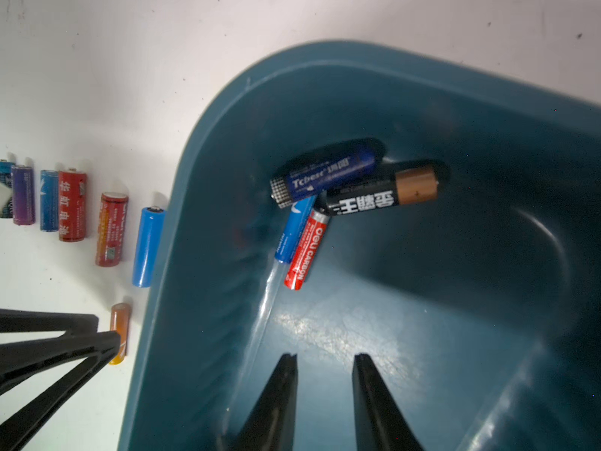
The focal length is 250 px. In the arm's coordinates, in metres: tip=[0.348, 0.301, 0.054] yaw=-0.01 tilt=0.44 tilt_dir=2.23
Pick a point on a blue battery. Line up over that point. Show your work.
Blue battery: pixel (151, 215)
Where the gripper would land: (341, 315)
Offset right in the picture: about -0.120 m
Offset up in the picture: about 0.048 m
Picture right, in the arm's axes = (cos(yaw), sin(yaw)) = (cos(-0.01), sin(-0.01)) = (1.000, -0.010)
Picture up, in the arm's axes = (-sin(yaw), cos(yaw)) = (0.010, 1.000)
Move = offset right * picture right + offset up * picture up = -0.120 * (1.000, -0.010) + 0.048 * (0.010, 1.000) = (-0.120, 0.049) m
New position = tip + move = (0.348, 0.301) + (-0.120, 0.049) = (0.228, 0.350) m
Distance to move = sqrt((-0.120)^2 + 0.049^2) = 0.130 m
Lined up already (within 0.02 m)? 0.130 >= 0.02, so no
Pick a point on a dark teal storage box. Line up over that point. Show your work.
Dark teal storage box: pixel (502, 292)
Where the gripper would land: (341, 315)
Offset right in the picture: about 0.073 m
Offset up in the picture: about 0.021 m
Picture right, in the arm's axes = (cos(yaw), sin(yaw)) = (cos(-0.01), sin(-0.01)) = (1.000, -0.010)
Picture up, in the arm's axes = (-sin(yaw), cos(yaw)) = (0.010, 1.000)
Move = offset right * picture right + offset up * picture up = 0.073 * (1.000, -0.010) + 0.021 * (0.010, 1.000) = (0.073, 0.020) m
New position = tip + move = (0.348, 0.301) + (0.073, 0.020) = (0.421, 0.321) m
Distance to move = sqrt(0.073^2 + 0.020^2) = 0.076 m
Lined up already (within 0.02 m)? 0.076 >= 0.02, so no
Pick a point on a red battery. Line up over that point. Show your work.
Red battery: pixel (114, 201)
Where the gripper would land: (341, 315)
Offset right in the picture: about -0.150 m
Offset up in the picture: about 0.056 m
Picture right, in the arm's axes = (cos(yaw), sin(yaw)) = (cos(-0.01), sin(-0.01)) = (1.000, -0.010)
Picture up, in the arm's axes = (-sin(yaw), cos(yaw)) = (0.010, 1.000)
Move = offset right * picture right + offset up * picture up = -0.150 * (1.000, -0.010) + 0.056 * (0.010, 1.000) = (-0.149, 0.058) m
New position = tip + move = (0.348, 0.301) + (-0.149, 0.058) = (0.199, 0.359) m
Distance to move = sqrt((-0.149)^2 + 0.058^2) = 0.160 m
Lined up already (within 0.02 m)? 0.160 >= 0.02, so no
